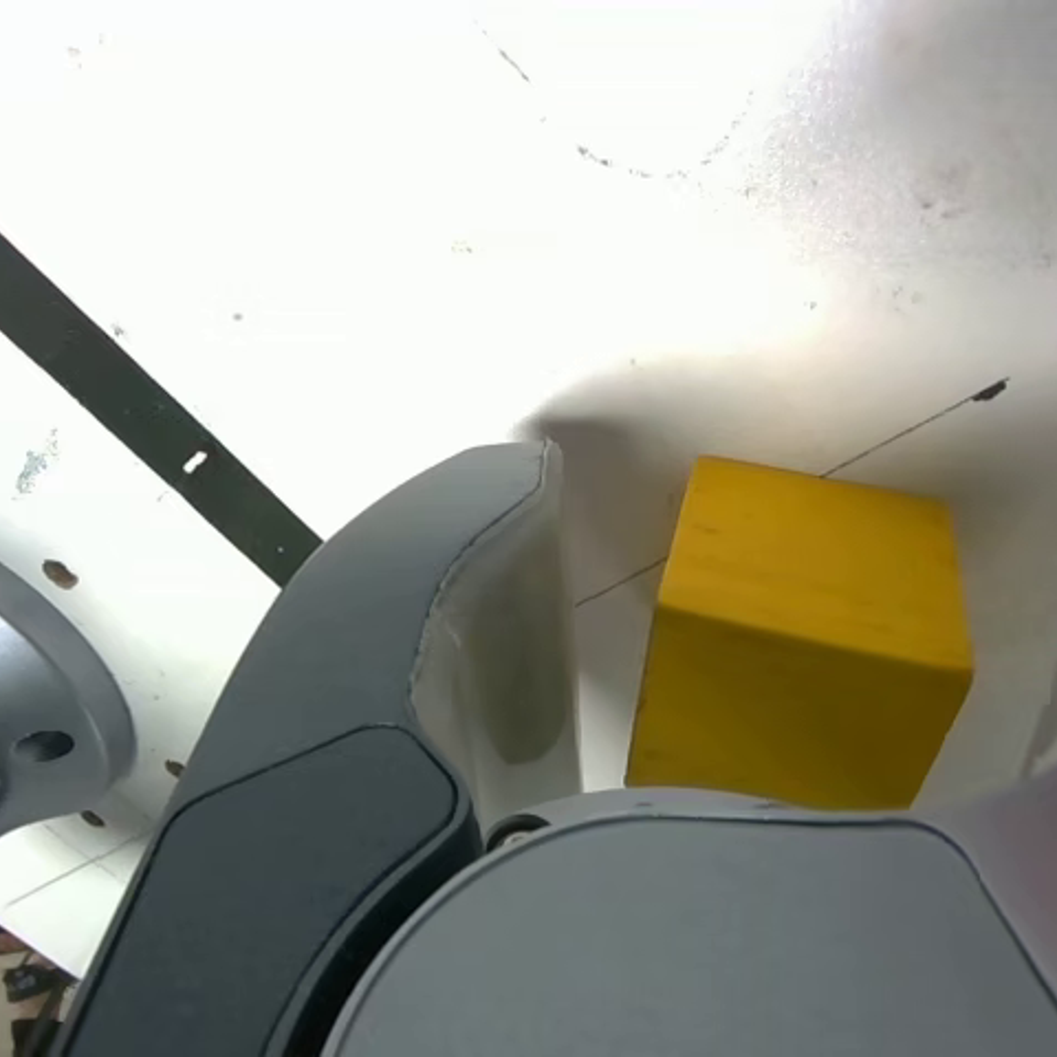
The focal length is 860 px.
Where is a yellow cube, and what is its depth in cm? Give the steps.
Location: (809, 661)
Edges: (656, 618), (970, 675)
Apparent size = √((970 - 656)² + (675 - 618)²) = 319 px
Real size ≈ 3.9 cm
Depth = focal length · real size / apparent size = 860 · 3.9 / 319 = 10.5 cm
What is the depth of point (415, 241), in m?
0.134
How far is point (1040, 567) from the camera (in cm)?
13.7
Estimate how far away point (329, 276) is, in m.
0.142
